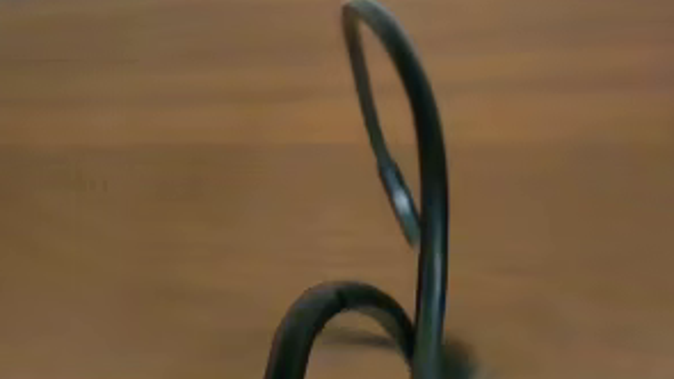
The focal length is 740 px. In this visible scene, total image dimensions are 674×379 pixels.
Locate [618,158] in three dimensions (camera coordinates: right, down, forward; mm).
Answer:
(176, -20, 483)

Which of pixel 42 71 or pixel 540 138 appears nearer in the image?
pixel 540 138

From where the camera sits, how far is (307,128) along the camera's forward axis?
0.537 metres

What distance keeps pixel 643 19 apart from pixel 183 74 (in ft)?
1.087

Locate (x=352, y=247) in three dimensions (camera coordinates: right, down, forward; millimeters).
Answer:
(10, 39, 505)

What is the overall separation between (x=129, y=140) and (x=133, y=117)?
1.9cm

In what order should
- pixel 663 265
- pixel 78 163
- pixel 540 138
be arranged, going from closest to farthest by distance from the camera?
pixel 663 265 < pixel 540 138 < pixel 78 163

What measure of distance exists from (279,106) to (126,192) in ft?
0.441

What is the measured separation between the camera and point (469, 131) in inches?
20.05

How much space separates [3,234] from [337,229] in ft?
0.890

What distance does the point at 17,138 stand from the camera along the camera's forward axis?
1.950ft

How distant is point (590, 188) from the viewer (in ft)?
1.579

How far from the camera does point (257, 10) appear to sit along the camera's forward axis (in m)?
0.576

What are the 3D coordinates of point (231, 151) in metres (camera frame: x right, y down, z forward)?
(-0.078, -0.028, 0.545)

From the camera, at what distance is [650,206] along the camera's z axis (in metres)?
0.471

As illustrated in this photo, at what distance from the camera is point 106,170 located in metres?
0.567

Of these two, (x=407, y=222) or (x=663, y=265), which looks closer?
(x=663, y=265)

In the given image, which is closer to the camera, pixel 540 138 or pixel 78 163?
pixel 540 138

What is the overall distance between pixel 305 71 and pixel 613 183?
225 millimetres

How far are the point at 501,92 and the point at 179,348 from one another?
0.282 meters

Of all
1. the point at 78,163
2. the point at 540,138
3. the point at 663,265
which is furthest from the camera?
the point at 78,163

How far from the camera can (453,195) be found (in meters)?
0.499

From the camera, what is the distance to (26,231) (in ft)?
1.860
